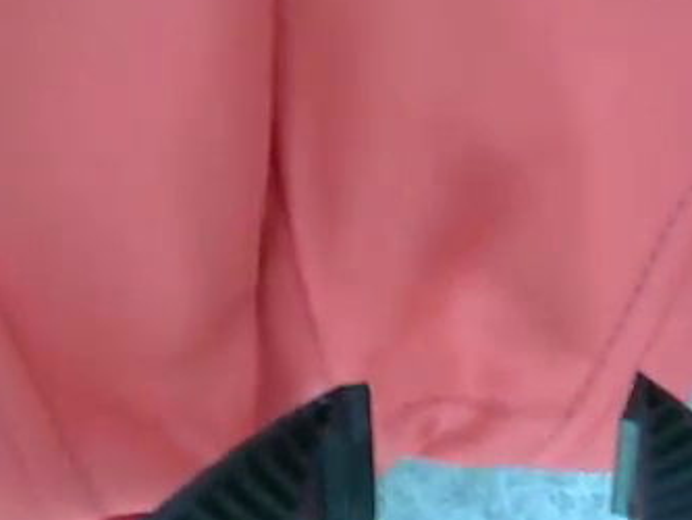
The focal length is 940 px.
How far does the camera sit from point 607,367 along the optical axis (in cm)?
14.3

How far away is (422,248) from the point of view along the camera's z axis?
147 millimetres

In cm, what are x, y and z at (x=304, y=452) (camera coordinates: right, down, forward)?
(-0.5, 2.4, 11.6)

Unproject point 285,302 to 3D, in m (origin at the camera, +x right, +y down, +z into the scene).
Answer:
(-0.010, 0.007, 0.155)

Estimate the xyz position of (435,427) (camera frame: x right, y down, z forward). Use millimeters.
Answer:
(14, 27, 150)

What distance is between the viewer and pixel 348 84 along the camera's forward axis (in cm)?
14.2

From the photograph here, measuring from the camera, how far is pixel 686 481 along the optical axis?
105 mm

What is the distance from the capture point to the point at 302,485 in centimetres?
11.1

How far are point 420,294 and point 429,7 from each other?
0.04m

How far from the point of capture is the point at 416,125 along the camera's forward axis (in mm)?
141

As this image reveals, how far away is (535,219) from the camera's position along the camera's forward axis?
0.466ft

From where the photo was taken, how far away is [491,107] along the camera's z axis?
5.48 inches

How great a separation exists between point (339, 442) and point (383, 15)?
0.204 ft

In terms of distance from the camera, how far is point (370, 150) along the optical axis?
143 millimetres
